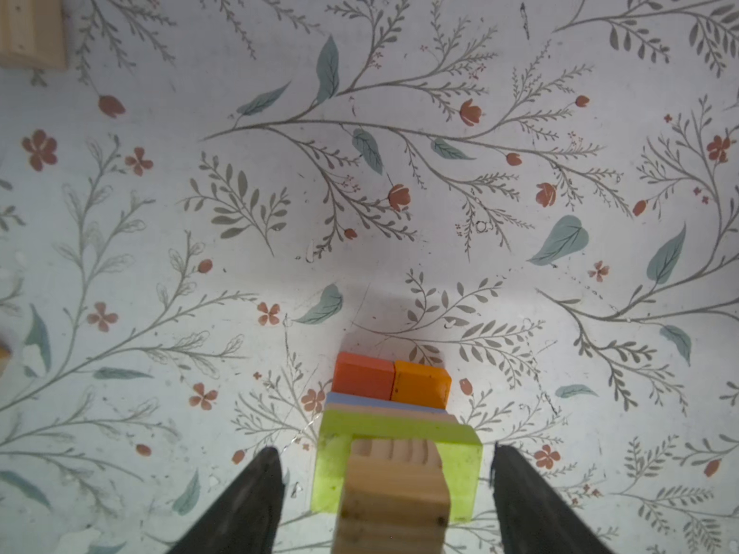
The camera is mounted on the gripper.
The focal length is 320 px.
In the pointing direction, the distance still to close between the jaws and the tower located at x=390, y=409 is 40 mm.
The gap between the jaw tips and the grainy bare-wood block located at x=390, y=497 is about 11 mm.
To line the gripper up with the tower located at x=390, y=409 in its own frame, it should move 1 mm to the right and 21 mm down.
